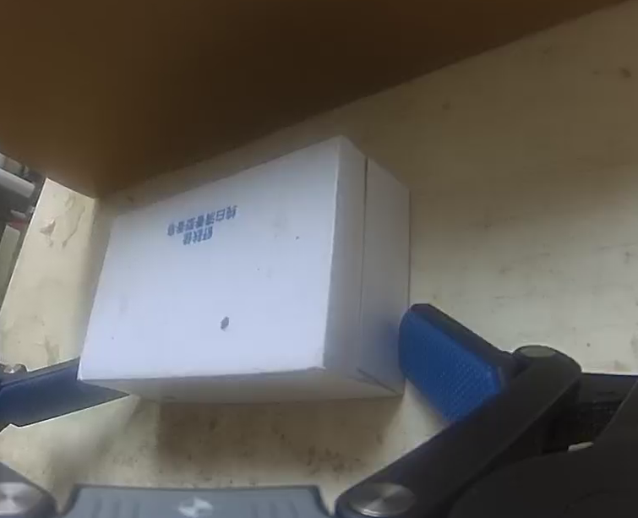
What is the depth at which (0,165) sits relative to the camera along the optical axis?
2.082ft

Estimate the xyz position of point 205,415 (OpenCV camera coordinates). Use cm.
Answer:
(-3.8, 5.5, 21.5)

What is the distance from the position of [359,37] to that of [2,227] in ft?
1.83

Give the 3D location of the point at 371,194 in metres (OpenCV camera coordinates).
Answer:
(0.013, -0.016, 0.159)

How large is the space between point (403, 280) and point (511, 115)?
0.204 feet

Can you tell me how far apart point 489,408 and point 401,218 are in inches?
3.70

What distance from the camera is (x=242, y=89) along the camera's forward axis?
0.735 ft

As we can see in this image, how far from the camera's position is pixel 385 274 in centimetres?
15.9

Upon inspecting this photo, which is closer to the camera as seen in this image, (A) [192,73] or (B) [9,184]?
(A) [192,73]

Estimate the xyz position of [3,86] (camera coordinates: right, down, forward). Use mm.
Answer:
(-129, -70, 231)

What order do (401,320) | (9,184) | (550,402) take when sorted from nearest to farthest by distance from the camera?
1. (550,402)
2. (401,320)
3. (9,184)

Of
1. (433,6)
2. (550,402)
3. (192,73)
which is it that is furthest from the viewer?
(192,73)

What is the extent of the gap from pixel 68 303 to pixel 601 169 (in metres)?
0.26

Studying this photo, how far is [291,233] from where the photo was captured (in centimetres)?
15.1

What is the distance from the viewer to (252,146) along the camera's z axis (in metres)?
0.26

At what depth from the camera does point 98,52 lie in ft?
0.68

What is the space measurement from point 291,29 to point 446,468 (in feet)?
0.51

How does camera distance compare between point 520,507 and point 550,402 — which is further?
point 550,402

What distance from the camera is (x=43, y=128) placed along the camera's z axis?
0.26 m

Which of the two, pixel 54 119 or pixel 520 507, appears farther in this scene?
pixel 54 119

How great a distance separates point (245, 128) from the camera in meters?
0.25

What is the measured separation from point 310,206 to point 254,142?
0.385ft

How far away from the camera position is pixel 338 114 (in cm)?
23.2
